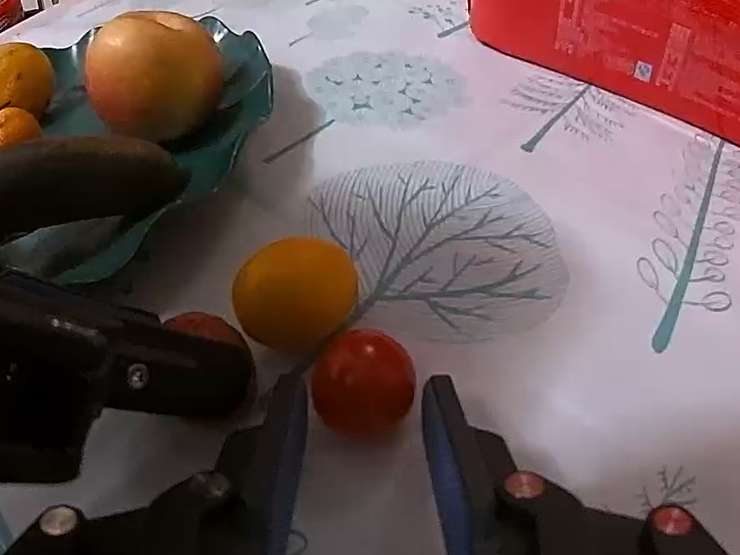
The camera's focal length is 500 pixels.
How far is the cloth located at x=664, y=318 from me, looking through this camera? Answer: Roughly 15.2 centimeters
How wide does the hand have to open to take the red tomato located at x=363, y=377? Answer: Roughly 2.6 centimeters
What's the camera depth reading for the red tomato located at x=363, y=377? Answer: Roughly 11.8 centimeters
